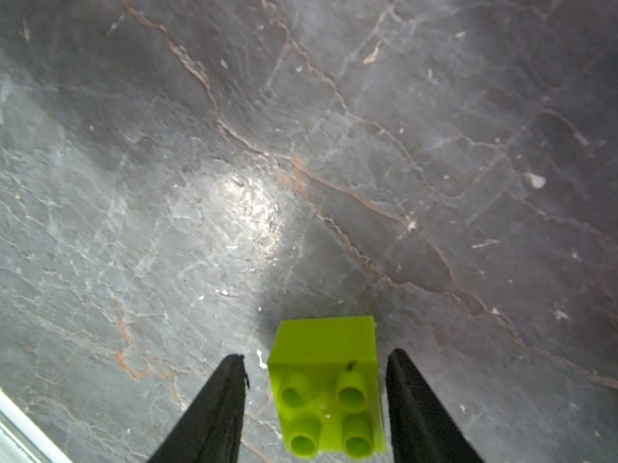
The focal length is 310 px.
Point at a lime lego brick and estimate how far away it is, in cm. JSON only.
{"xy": [323, 355], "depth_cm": 8.7}
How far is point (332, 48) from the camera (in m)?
0.082
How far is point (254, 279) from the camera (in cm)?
10.4
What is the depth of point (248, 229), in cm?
9.9
